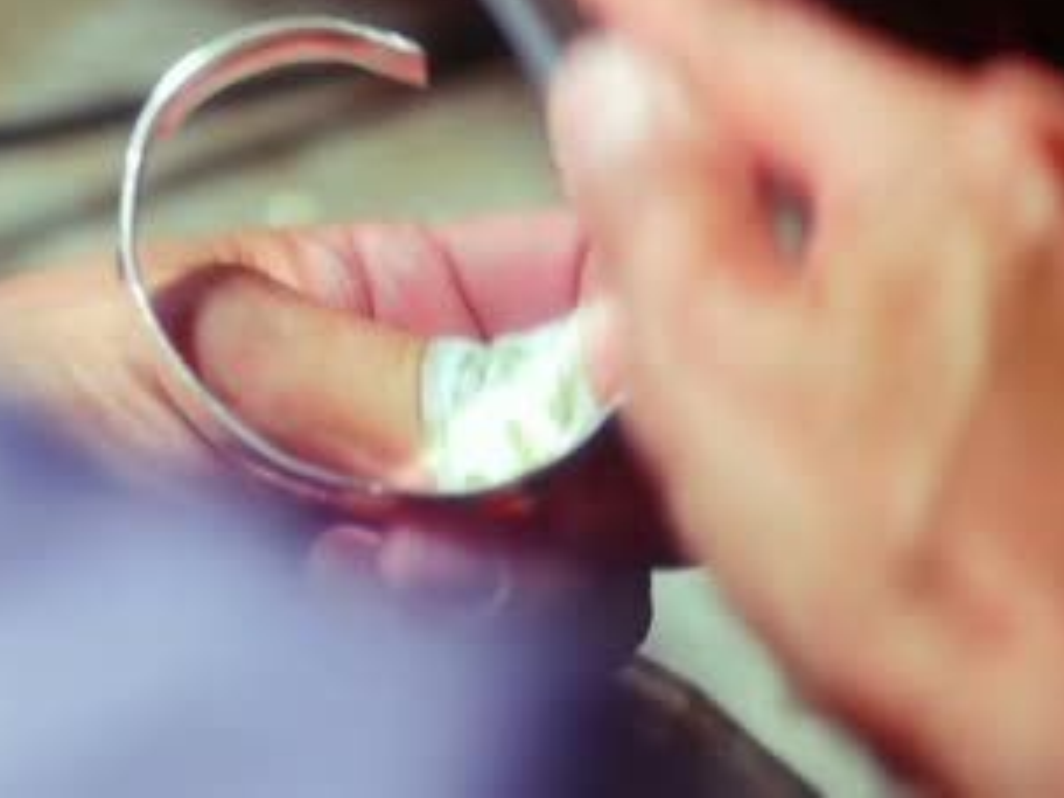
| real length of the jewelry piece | 6.3 cm |
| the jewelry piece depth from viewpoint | 47.5 cm |
